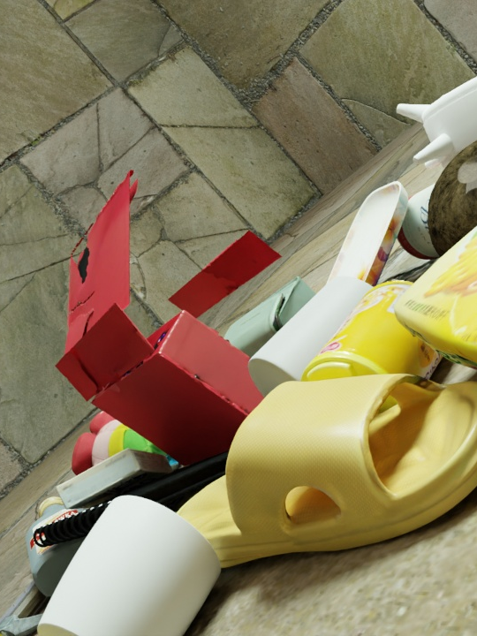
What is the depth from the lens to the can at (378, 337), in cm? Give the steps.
Edges: (311, 360), (440, 360)
Actual span across the view ≈ 8.4 cm
Span in the image = 440 - 311 = 129 px
Focal length ≈ 810 px
Depth = focal length · actual span / span in the image = 810 · 8.4 / 129 = 52.7 cm
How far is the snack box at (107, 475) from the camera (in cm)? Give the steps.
Edges: (60, 498), (164, 456)
Actual span across the view ≈ 11.4 cm
Span in the image = √((164 - 60)² + (498 - 456)²) = 112 px
Depth = focal length · actual span / span in the image = 810 · 11.4 / 112 = 82.4 cm
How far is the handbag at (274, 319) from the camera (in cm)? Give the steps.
Edges: (235, 347), (303, 280)
Actual span across the view ≈ 12.0 cm
Span in the image = √((303 - 235)² + (347 - 280)²) = 95 px
Depth = focal length · actual span / span in the image = 810 · 12.0 / 95 = 102.3 cm
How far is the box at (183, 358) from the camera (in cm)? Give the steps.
Edges: (70, 272), (261, 401)
Actual span across the view ≈ 22.5 cm
Span in the image = √((261 - 70)² + (401 - 272)²) = 230 px
Depth = focal length · actual span / span in the image = 810 · 22.5 / 230 = 79.2 cm
